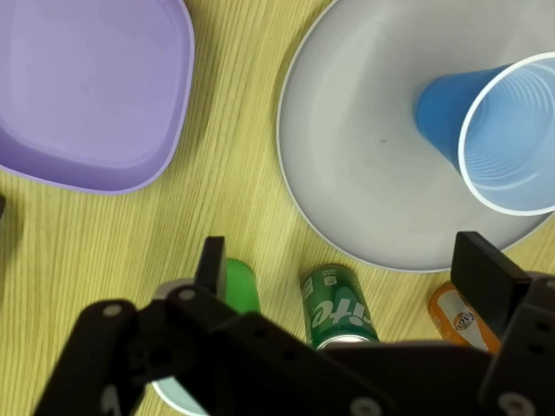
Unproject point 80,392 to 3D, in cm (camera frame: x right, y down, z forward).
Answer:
(-3.8, 3.6, 8.1)

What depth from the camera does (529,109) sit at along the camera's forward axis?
309 millimetres

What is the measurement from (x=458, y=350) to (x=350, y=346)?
0.95 inches

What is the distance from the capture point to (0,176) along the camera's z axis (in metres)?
0.361

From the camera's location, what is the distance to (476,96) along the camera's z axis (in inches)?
9.39

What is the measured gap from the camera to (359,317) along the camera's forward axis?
1.085ft

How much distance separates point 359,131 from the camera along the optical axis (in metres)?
0.360

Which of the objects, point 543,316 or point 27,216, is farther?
point 27,216

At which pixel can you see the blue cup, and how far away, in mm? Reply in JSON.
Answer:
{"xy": [540, 133], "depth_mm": 303}

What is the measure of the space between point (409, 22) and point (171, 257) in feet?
0.929

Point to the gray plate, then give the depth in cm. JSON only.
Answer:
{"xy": [367, 144], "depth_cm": 36.4}

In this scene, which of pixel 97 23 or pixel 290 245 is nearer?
pixel 97 23

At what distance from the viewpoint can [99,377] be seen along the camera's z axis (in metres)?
0.085

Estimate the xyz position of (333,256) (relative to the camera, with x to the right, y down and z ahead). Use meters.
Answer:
(0.052, 0.045, 0.400)

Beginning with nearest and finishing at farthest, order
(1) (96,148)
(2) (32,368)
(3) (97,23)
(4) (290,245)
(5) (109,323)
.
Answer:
(5) (109,323), (3) (97,23), (1) (96,148), (4) (290,245), (2) (32,368)

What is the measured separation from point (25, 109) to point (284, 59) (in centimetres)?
21.6

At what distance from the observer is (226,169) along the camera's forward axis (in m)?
0.367

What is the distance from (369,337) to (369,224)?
0.111 metres

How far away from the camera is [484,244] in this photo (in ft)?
0.490
